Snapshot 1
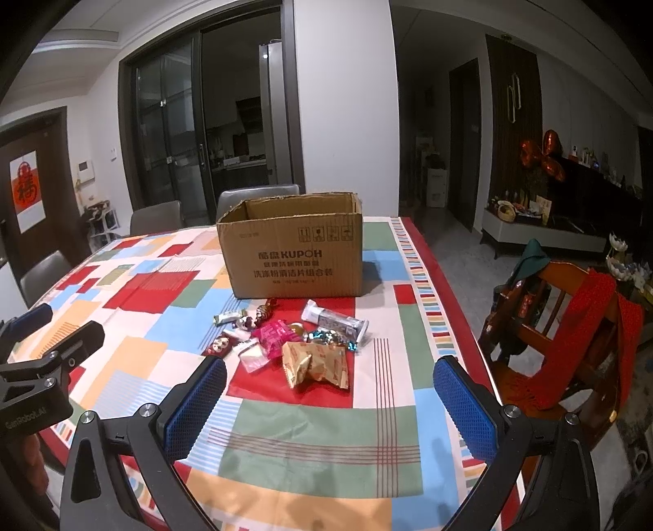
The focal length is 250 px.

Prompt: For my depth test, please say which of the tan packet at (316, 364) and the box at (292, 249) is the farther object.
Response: the box

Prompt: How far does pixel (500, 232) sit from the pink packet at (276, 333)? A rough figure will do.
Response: 2.3 m

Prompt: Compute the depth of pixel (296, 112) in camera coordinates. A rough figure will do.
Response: 1.3 m

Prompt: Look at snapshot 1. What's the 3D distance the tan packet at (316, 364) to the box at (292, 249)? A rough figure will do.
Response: 0.2 m

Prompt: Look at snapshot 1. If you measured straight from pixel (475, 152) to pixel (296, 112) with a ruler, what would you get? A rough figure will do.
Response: 2.1 m

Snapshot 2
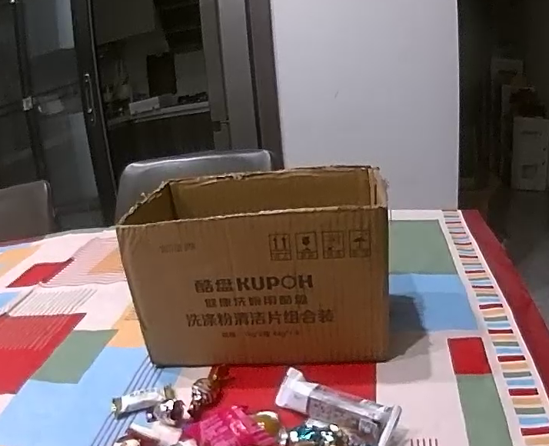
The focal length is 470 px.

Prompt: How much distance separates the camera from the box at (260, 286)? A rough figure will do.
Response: 0.4 m

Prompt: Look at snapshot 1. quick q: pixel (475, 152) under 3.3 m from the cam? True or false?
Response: true

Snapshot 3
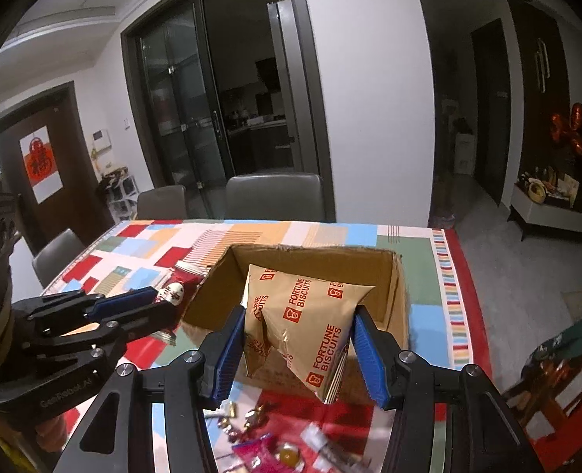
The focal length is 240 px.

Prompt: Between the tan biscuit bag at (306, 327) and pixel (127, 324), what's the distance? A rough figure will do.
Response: 0.1 m

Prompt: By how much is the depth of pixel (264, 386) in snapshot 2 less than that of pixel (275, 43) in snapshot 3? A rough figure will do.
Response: 0.8 m

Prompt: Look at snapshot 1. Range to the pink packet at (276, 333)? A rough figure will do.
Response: 0.3 m

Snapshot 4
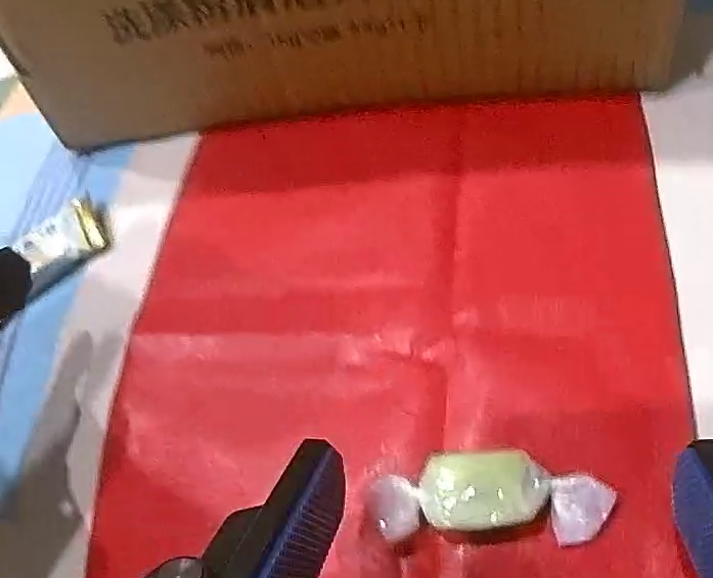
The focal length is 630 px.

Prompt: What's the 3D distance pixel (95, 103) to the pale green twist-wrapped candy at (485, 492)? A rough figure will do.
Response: 0.2 m

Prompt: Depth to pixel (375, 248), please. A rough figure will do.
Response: 0.2 m

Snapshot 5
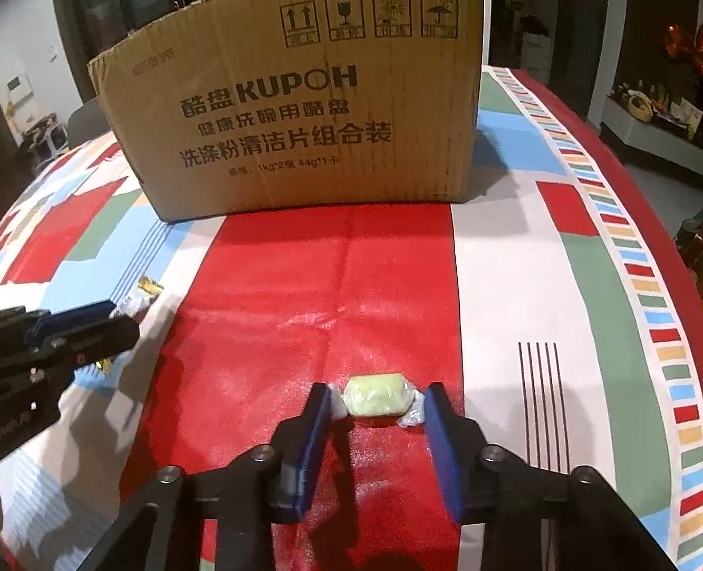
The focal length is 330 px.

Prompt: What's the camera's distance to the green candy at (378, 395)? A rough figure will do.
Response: 0.1 m

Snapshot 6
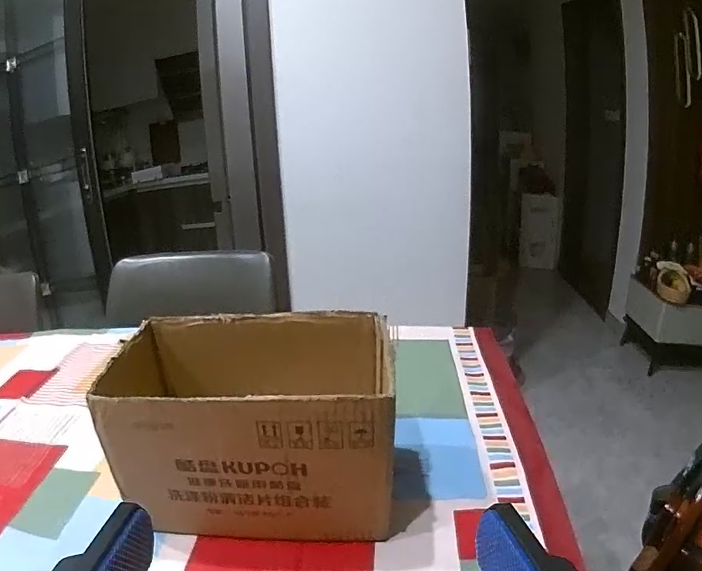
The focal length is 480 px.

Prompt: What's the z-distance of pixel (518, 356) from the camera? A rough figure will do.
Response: 2.2 m

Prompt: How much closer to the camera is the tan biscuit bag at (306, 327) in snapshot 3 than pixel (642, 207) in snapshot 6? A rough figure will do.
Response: 2.1 m

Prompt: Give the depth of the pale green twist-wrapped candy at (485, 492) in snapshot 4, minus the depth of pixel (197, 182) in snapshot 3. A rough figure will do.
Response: -1.7 m

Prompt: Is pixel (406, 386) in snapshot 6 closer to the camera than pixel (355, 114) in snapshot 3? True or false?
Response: true

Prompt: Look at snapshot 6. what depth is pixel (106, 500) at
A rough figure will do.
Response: 0.4 m

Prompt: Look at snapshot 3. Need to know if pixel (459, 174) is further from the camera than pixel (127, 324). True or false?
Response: true

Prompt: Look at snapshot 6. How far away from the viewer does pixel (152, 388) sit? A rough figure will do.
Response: 0.4 m

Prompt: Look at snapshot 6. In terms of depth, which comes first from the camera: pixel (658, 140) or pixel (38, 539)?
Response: pixel (38, 539)

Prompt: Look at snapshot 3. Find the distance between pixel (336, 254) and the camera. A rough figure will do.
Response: 0.3 m

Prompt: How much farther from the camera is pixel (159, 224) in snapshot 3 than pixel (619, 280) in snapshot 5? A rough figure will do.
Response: 0.7 m

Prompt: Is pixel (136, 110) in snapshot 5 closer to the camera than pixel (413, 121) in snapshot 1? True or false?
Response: true

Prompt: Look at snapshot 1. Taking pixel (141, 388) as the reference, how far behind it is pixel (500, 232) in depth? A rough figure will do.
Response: 1.6 m

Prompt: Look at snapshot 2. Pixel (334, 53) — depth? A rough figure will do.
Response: 1.5 m

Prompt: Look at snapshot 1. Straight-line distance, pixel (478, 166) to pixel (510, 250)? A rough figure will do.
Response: 1.0 m

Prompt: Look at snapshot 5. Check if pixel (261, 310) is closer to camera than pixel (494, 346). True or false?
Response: false

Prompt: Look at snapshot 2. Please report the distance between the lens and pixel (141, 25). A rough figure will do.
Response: 3.6 m

